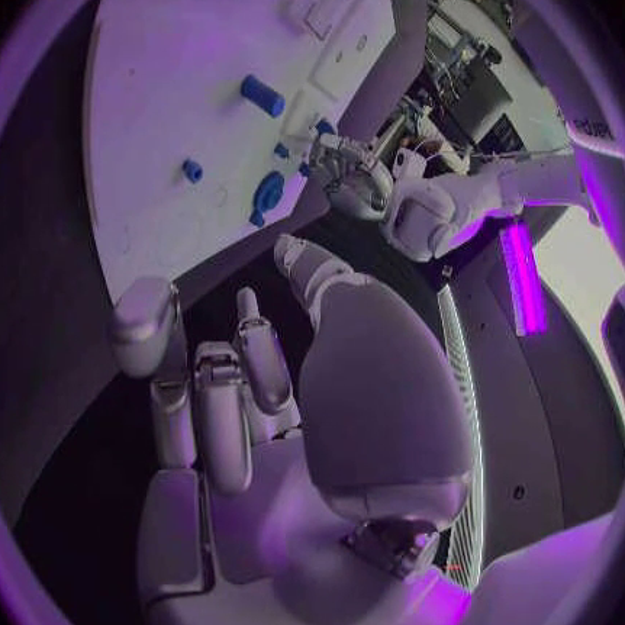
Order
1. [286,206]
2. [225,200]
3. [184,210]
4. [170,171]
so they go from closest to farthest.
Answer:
[170,171] → [184,210] → [225,200] → [286,206]

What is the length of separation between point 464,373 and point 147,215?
2066 millimetres

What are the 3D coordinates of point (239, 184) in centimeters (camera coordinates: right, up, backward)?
(-8.9, 12.9, -21.6)

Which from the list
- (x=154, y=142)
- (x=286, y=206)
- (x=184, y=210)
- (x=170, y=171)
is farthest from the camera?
(x=286, y=206)

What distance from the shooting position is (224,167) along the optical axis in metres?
0.169

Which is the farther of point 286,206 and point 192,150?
point 286,206

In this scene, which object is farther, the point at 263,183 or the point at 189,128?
the point at 263,183

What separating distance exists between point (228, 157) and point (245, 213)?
0.377ft

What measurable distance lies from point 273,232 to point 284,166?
7.09 inches

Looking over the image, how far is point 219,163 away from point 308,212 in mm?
450

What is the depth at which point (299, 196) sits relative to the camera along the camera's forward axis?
1.417 feet

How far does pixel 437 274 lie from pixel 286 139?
3.210 metres

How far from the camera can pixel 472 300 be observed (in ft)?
6.644

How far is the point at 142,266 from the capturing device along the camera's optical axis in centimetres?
14.7

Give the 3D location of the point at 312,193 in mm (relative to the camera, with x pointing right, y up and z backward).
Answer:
(2, 257, -493)

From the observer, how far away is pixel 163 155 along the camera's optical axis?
0.318ft

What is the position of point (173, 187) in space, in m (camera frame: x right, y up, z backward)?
(-0.113, 0.084, -0.124)

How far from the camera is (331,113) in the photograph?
0.261 m

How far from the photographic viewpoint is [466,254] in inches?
98.75

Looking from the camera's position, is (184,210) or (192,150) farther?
(184,210)

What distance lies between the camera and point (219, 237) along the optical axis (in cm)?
25.2

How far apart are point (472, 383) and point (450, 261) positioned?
1.928 meters

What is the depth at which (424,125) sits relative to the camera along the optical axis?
1.125 m
